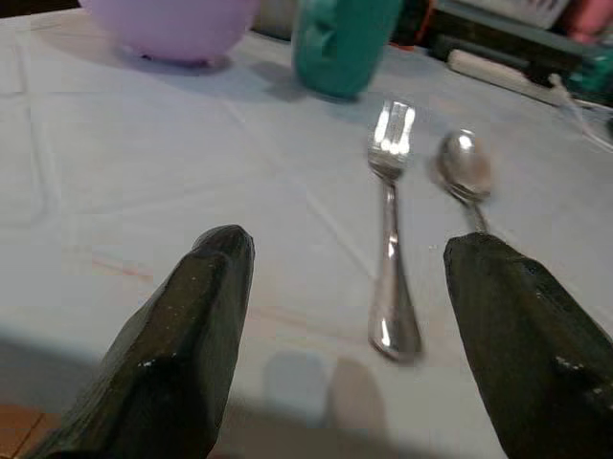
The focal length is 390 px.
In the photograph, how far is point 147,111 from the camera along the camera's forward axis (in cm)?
23.4

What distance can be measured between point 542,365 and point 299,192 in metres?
0.158

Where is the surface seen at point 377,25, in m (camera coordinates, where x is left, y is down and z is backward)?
(-0.054, -0.153, -0.301)

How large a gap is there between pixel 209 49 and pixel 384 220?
200 millimetres

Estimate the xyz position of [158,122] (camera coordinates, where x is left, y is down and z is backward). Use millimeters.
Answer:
(87, -59, -226)

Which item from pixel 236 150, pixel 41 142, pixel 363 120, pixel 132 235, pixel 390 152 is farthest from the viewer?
pixel 363 120

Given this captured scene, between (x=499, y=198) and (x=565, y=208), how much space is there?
0.195ft

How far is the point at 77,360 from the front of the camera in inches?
4.68

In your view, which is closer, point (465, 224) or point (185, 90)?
point (465, 224)

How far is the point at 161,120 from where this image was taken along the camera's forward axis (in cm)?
23.0

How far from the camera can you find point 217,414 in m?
0.072

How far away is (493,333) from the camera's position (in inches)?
2.96

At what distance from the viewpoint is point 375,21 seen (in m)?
0.298

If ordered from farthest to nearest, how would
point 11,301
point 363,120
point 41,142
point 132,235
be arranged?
point 363,120 > point 41,142 > point 132,235 > point 11,301

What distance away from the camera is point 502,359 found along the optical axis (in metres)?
0.072

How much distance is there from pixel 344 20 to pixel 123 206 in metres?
0.217

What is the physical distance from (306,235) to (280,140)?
0.092m

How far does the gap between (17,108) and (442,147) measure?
25.5cm

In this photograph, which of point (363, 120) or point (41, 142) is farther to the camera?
point (363, 120)

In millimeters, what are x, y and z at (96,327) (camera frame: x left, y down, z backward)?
(65, 32, -119)

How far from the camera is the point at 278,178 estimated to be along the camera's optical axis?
0.214 metres

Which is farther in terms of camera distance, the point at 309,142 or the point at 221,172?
the point at 309,142

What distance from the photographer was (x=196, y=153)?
8.28 inches
